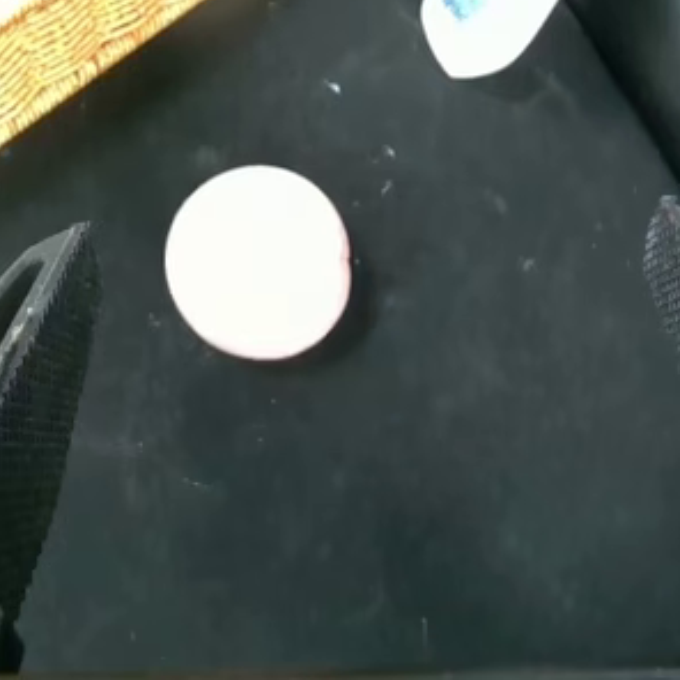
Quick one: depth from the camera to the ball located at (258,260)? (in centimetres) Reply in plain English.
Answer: In camera coordinates, the ball located at (258,260) has a depth of 25.6 centimetres.
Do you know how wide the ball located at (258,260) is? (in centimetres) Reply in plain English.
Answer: To fit around the ball located at (258,260), the fingers should spread 6.5 centimetres.
